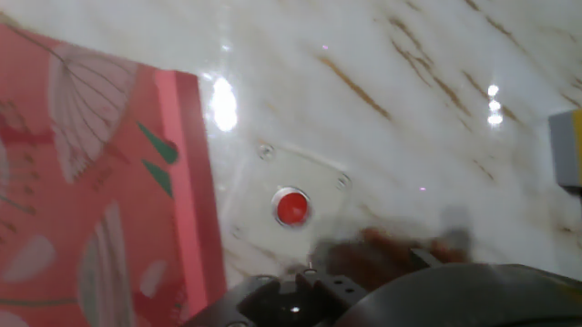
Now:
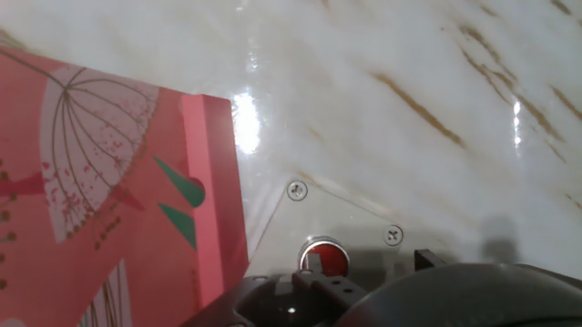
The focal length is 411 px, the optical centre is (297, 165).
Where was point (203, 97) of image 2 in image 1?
[175, 73]
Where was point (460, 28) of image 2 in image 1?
[389, 20]
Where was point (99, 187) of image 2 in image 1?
[94, 142]
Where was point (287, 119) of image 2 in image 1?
[247, 93]
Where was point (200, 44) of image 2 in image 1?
[172, 27]
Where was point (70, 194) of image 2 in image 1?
[73, 146]
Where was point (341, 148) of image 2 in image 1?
[292, 118]
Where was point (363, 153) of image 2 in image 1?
[310, 122]
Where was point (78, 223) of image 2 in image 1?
[81, 170]
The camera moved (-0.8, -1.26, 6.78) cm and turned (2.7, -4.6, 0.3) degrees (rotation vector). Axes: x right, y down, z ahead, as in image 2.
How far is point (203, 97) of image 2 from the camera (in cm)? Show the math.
In image 1: (175, 73)
Lens distortion: small
With the camera's turn undone = (175, 73) rotated by (-2.7, 4.6, -0.3) degrees = (211, 95)
Disparity in x = 211 − 203 = 8 px, too small to triangulate
Estimated depth ≈ 29.1 cm
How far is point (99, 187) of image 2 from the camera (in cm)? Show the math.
In image 1: (94, 142)
Lens distortion: small
With the camera's turn undone = (94, 142) rotated by (-2.7, 4.6, -0.3) degrees = (134, 163)
Disparity in x = 134 − 99 = 35 px
Pixels from centre = 134 − 297 = -163 px
Depth = (focal length × move right − pixels from centre × move ahead) ÷ disparity = (411 × (-0.8) − (-163) × 6.78) ÷ 35 = (-328.8 − (-1105.14)) ÷ 35 = 776.34 ÷ 35 = 22.2 cm
